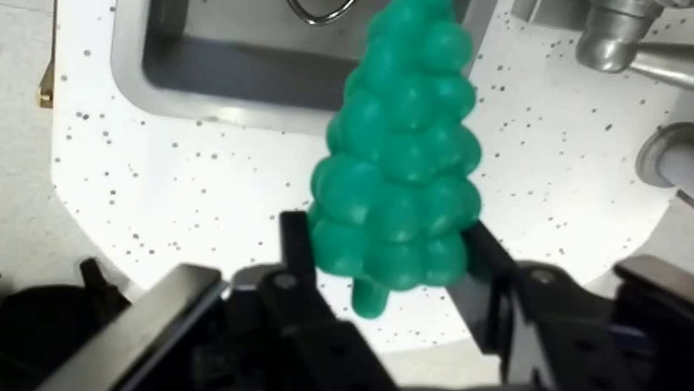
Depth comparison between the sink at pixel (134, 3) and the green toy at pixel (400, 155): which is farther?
The sink, it's more distant.
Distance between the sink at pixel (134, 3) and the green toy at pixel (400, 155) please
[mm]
Around 185mm, point to point.
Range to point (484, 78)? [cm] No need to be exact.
It's 35cm away.
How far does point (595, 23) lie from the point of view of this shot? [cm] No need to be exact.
29cm from the camera.
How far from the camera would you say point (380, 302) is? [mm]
I'd estimate 126mm.
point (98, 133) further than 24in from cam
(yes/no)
no
